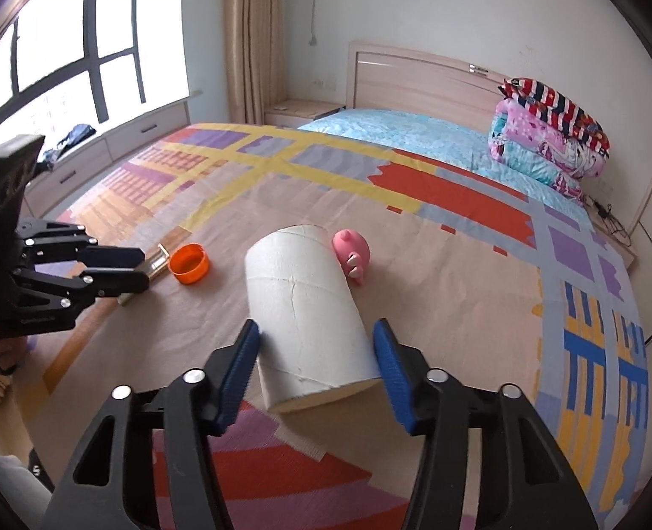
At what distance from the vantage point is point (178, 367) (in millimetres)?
127

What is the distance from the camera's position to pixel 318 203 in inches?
8.90

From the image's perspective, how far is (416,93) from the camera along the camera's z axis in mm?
1396

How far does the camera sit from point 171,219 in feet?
0.719

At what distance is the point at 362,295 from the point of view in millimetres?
162

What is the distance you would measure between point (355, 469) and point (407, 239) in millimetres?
161

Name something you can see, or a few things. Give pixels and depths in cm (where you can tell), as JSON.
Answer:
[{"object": "white paper roll", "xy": [307, 314], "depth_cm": 11.0}, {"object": "window", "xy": [67, 63]}, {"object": "pink pig toy", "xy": [352, 255], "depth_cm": 15.4}, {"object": "cable", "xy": [611, 216]}]

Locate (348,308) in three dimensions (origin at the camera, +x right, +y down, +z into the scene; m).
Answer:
(0.010, 0.020, 0.119)

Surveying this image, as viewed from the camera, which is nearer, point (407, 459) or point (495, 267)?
point (407, 459)

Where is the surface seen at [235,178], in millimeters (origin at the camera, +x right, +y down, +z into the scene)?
(-98, -95, 262)

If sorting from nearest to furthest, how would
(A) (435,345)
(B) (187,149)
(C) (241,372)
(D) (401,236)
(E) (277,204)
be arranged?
(C) (241,372) → (A) (435,345) → (D) (401,236) → (E) (277,204) → (B) (187,149)

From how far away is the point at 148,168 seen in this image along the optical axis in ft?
1.004

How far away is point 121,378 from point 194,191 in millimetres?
203

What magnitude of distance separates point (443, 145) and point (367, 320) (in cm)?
122.8

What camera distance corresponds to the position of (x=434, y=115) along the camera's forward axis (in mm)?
1436

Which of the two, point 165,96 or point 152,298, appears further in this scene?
point 165,96

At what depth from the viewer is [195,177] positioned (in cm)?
27.1

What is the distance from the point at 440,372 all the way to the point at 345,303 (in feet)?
0.186
